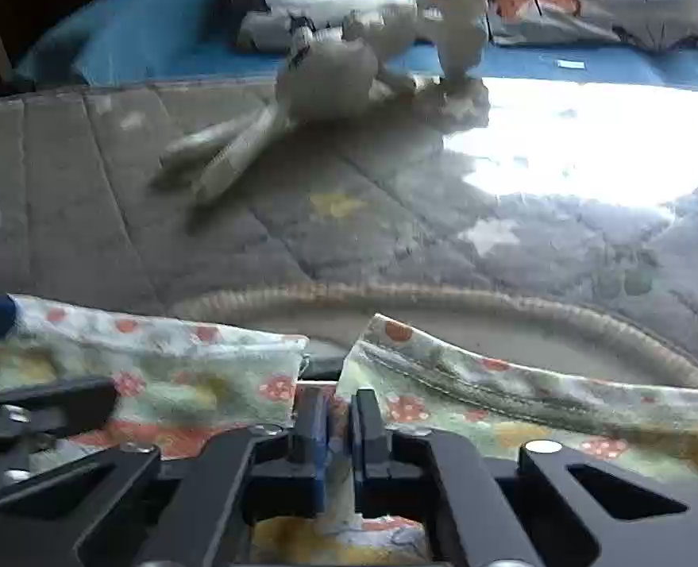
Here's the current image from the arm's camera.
### What's the range from the camera to the shirt at (x=575, y=410)?
approximately 0.167 metres

### Given point (x=559, y=410) and point (x=576, y=300), return the one closer to the camera.
point (x=559, y=410)

### Which of point (x=333, y=275) or point (x=415, y=79) is the shorter distance from the camera?
point (x=333, y=275)

